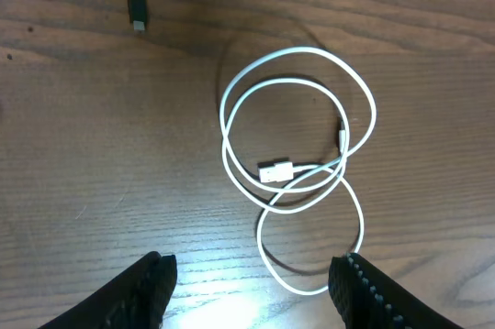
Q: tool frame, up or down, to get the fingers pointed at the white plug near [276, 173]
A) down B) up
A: A) down
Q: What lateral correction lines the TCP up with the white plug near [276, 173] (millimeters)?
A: right: 18 mm
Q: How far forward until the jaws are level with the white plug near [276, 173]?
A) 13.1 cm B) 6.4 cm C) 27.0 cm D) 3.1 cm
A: A) 13.1 cm
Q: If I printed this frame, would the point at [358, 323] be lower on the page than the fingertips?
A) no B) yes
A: B) yes
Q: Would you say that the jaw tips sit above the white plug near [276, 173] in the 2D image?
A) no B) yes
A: A) no
